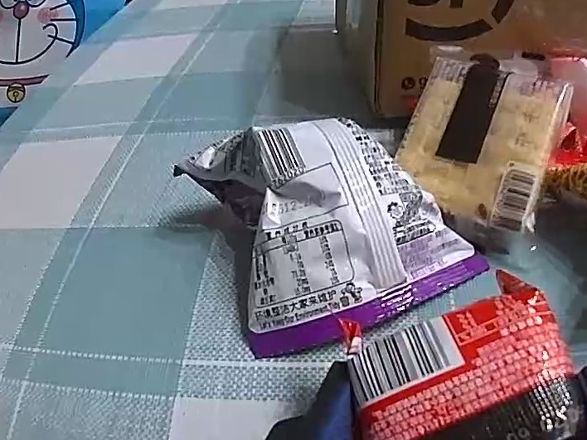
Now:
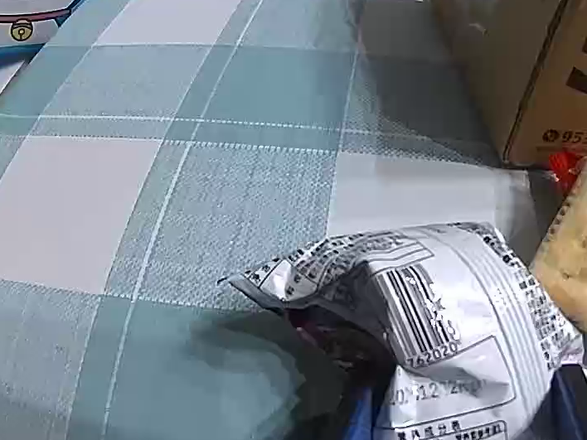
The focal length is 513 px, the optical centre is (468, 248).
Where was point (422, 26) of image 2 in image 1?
[331, 47]
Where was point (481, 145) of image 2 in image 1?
[364, 113]
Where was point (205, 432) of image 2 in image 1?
[124, 299]
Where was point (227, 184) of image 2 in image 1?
[166, 155]
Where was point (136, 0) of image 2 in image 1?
[108, 52]
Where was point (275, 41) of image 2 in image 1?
[212, 68]
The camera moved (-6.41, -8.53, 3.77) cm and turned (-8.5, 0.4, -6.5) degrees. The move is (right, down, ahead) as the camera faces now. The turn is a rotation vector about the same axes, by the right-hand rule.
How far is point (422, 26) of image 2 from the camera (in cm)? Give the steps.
Same point in image 1: (331, 47)
Lens distortion: too large to triangulate
Depth by eye: about 32.6 cm
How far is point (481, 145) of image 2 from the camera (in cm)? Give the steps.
Same point in image 1: (364, 113)
Lens distortion: small
With the camera's turn undone = (364, 113) rotated by (8.5, -0.4, 6.5) degrees = (376, 16)
Shift in y = 16 - 145 = -129 px
Pixels from centre = 16 - 248 = -232 px
Depth = (focal length * move down - pixels from centre * move ahead) / shift = (513 * (-8.53) - (-232) * 3.77) / (-129) = (-4375.89 - (-874.64)) / (-129) = -3501.25 / (-129) = 27.1 cm
